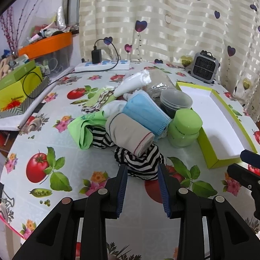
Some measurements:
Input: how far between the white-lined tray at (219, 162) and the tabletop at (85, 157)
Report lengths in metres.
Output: Approx. 0.241 metres.
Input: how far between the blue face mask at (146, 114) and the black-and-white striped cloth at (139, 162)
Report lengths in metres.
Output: Approx. 0.086 metres.
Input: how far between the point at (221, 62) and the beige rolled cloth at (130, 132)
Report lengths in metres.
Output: Approx. 0.743 metres.
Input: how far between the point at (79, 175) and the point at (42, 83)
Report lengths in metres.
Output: Approx. 0.453 metres.
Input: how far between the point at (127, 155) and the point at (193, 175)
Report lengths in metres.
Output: Approx. 0.120 metres.
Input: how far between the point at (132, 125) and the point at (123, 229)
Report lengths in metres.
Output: Approx. 0.155 metres.
